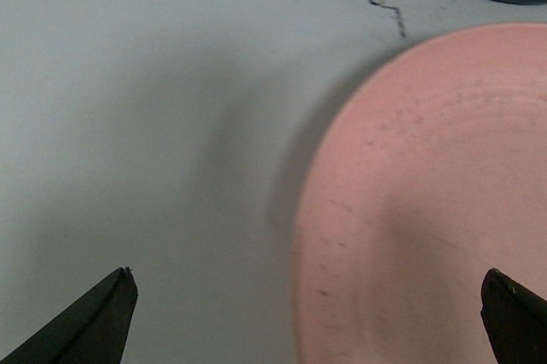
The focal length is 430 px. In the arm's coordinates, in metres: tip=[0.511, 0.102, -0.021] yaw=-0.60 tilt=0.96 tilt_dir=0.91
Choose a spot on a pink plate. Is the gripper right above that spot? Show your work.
Pink plate: pixel (456, 170)
Where the gripper would land: (266, 309)
Gap right in the picture ≈ 0.080 m
Gap up in the picture ≈ 0.058 m
Picture right, in the arm's axes = (cos(yaw), sin(yaw)) = (cos(-0.60), sin(-0.60)) = (0.825, -0.565)
Picture up, in the arm's axes = (-sin(yaw), cos(yaw)) = (0.565, 0.825)
Move = gap right * picture right + gap up * picture up = 0.080 * (0.825, -0.565) + 0.058 * (0.565, 0.825) = (0.099, 0.003) m
Goal = tip + move = (0.511, 0.102) + (0.099, 0.003) = (0.610, 0.105) m
Distance to move = sqrt(0.099^2 + 0.003^2) = 0.099 m
Lined up (within 0.02 m)? 0.099 >= 0.02, so no
